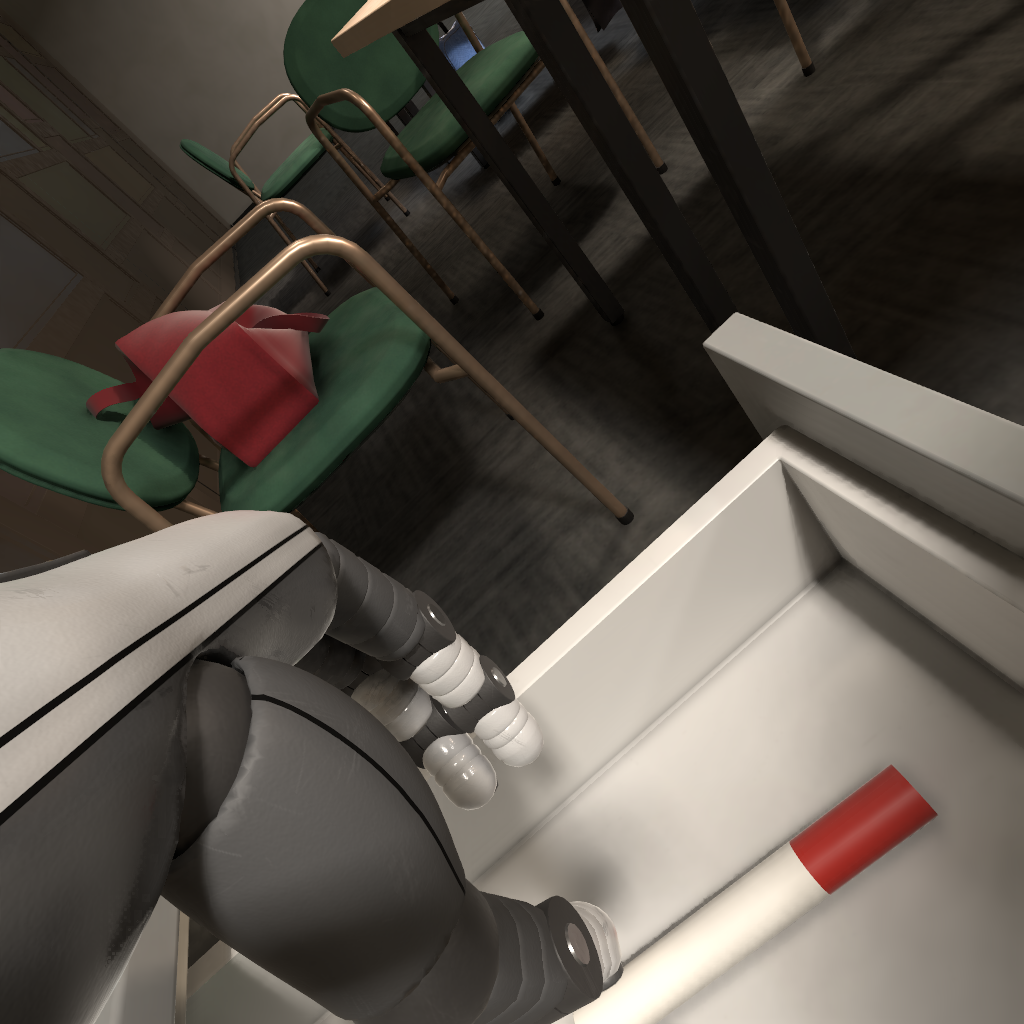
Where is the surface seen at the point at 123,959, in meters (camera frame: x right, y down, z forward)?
(-0.035, 0.041, 0.063)

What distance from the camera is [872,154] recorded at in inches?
51.75

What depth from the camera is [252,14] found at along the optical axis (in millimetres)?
6095

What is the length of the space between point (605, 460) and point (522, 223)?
126.4 cm

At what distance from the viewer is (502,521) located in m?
1.38

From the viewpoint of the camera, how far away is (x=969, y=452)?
17.2 cm

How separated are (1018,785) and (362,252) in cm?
79.0

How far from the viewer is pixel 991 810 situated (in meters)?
0.21

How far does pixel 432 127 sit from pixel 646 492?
1061 mm

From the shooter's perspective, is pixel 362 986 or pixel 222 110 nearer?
pixel 362 986

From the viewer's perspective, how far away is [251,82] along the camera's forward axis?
6.32m

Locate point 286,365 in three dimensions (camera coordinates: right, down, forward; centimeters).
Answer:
(-32.1, -20.9, 99.1)

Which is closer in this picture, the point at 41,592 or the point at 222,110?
the point at 41,592

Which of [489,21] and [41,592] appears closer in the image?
[41,592]

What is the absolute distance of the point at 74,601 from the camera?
0.235 feet

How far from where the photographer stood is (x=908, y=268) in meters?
1.09

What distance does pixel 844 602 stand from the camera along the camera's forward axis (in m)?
0.27

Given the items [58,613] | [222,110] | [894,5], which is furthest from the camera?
[222,110]

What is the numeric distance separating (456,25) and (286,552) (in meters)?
3.50

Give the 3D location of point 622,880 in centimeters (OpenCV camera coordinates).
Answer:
(4.2, 14.1, 26.6)

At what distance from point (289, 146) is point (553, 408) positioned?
256.06 inches

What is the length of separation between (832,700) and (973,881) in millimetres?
68

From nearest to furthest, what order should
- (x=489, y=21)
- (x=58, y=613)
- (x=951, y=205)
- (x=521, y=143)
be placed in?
(x=58, y=613) < (x=951, y=205) < (x=521, y=143) < (x=489, y=21)
